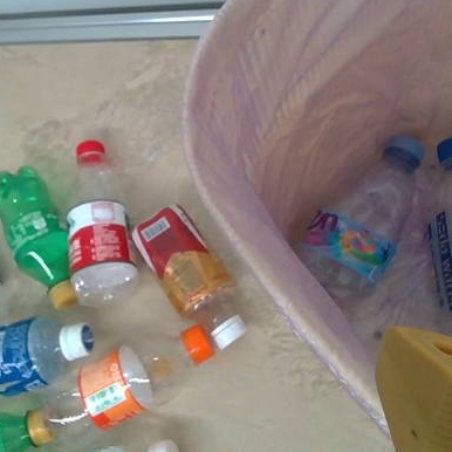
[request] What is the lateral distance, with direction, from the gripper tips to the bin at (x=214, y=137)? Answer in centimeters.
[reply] Right: 1.4 centimeters
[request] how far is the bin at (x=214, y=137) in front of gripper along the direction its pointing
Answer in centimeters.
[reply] 10.8 centimeters
